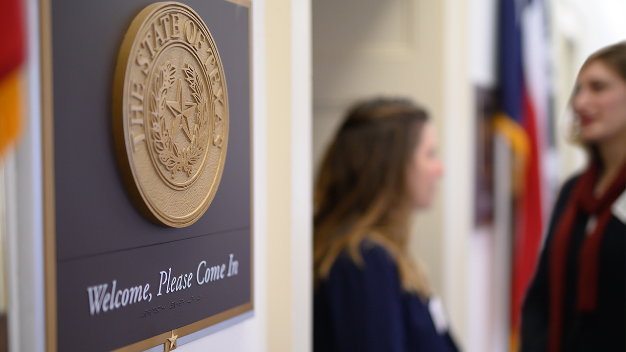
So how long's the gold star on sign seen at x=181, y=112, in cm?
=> around 6.3 cm
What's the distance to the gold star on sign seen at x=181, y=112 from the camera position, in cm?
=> around 61.9 cm
